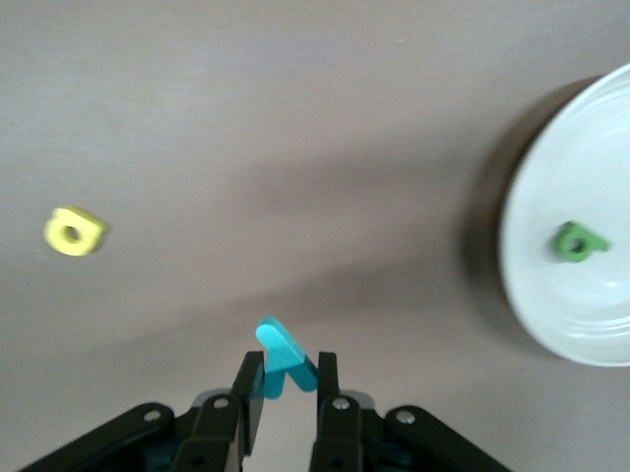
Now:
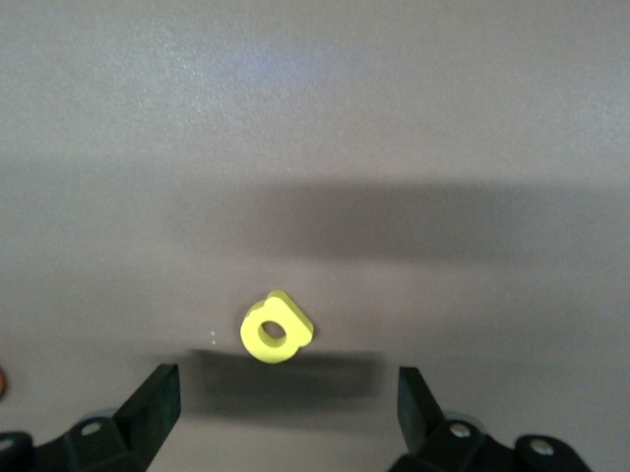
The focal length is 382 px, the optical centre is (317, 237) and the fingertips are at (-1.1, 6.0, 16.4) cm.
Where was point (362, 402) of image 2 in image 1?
[148, 277]
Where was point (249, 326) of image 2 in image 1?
[53, 231]
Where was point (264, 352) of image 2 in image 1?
[69, 248]
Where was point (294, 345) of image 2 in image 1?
[90, 241]
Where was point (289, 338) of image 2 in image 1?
[85, 237]
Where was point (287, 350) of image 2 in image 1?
[86, 245]
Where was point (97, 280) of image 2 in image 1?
out of view
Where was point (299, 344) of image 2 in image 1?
[95, 240]
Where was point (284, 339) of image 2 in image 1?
[82, 238]
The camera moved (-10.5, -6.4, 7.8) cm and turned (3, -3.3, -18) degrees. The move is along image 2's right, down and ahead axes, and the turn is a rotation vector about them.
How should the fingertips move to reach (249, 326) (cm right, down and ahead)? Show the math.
Same point in image 1: (53, 231)
Lens distortion: small
With the camera's turn undone = (53, 231) rotated by (-3, 3.3, 18) degrees = (96, 176)
Disparity in x = 96 - 249 = -153 px
Pixels from centre = 96 - 317 = -221 px
Depth = (focal length × move right - pixels from centre × move ahead) / disparity = (382 × (-10.5) - (-221) × 7.8) / (-153) = (-4011 - (-1723.8)) / (-153) = -2287.2 / (-153) = 14.9 cm
Right of the camera = (x - centre x) × depth / focal length = (249 - 317) × 14.9 / 382 = -2.7 cm
Down from the camera = (y - centre y) × depth / focal length = (326 - 237) × 14.9 / 382 = 3.5 cm
From the fingertips = (right, down, depth) - fingertips = (-2.7, 3.5, 14.9) - (-1.1, 6.0, 16.4) = (-1.6, -2.5, -1.5) cm
Between the fingers? no
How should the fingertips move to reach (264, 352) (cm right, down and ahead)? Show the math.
Same point in image 1: (69, 248)
Lens distortion: small
With the camera's turn undone = (69, 248) rotated by (-3, 3.3, 18) degrees = (105, 196)
Disparity in x = 105 - 264 = -159 px
Pixels from centre = 105 - 317 = -212 px
Depth = (focal length × move right - pixels from centre × move ahead) / disparity = (382 × (-10.5) - (-212) × 7.8) / (-159) = (-4011 - (-1653.6)) / (-159) = -2357.4 / (-159) = 14.8 cm
Right of the camera = (x - centre x) × depth / focal length = (264 - 317) × 14.8 / 382 = -2.1 cm
Down from the camera = (y - centre y) × depth / focal length = (352 - 237) × 14.8 / 382 = 4.5 cm
From the fingertips = (right, down, depth) - fingertips = (-2.1, 4.5, 14.8) - (-1.1, 6.0, 16.4) = (-1.0, -1.5, -1.6) cm
Between the fingers? maybe
